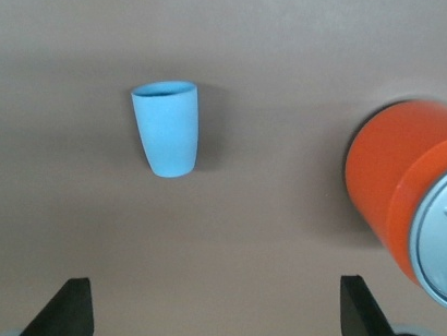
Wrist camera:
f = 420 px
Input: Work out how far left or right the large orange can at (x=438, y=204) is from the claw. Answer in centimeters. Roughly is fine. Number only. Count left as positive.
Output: -18
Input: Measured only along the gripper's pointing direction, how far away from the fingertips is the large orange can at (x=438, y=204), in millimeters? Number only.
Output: 199
